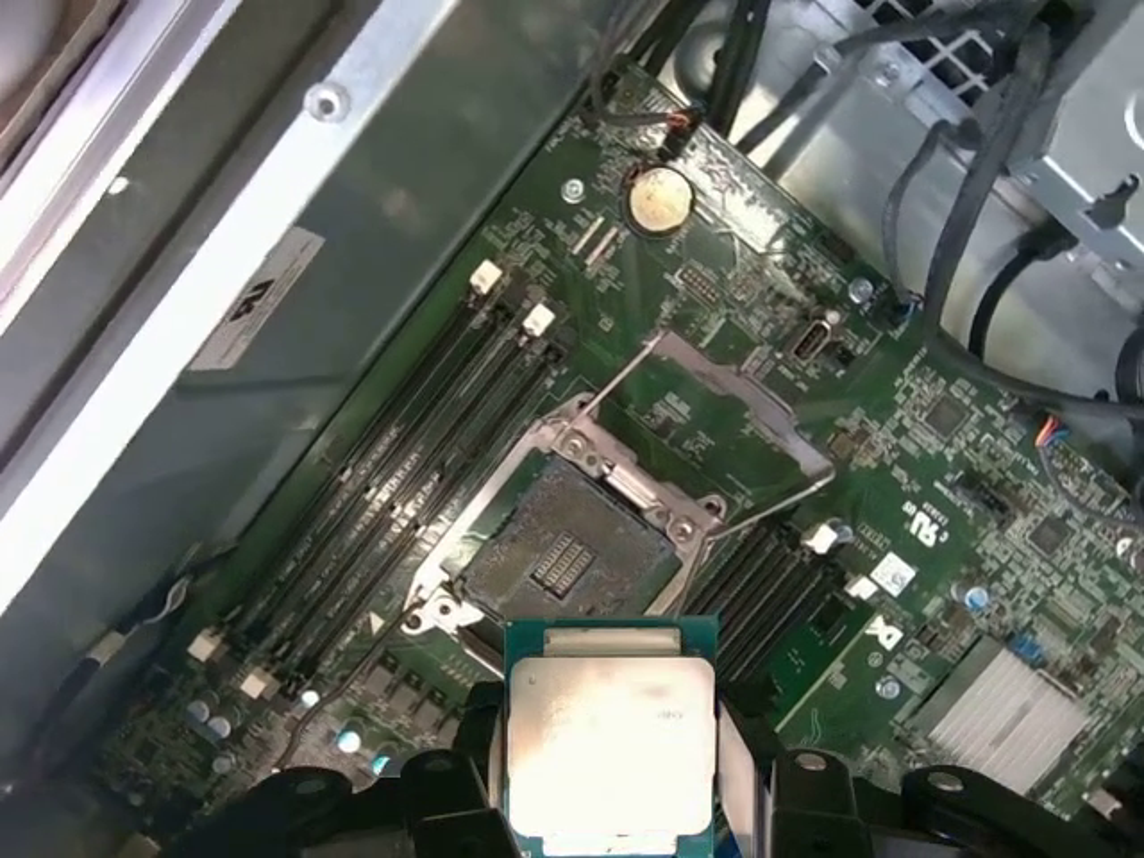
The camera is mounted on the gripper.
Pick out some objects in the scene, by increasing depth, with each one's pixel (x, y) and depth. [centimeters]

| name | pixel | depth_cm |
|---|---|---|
| black cable | [1025, 86] | 16.1 |
| black cable | [33, 764] | 19.4 |
| black cable | [615, 33] | 21.5 |
| black cable | [1050, 471] | 23.1 |
| black cable | [1128, 372] | 23.1 |
| black cable | [748, 29] | 23.3 |
| black RAM slot | [326, 553] | 23.8 |
| green motherboard | [647, 379] | 23.8 |
| black RAM slot | [335, 567] | 23.9 |
| black cable | [655, 47] | 24.0 |
| black cable | [1046, 242] | 24.4 |

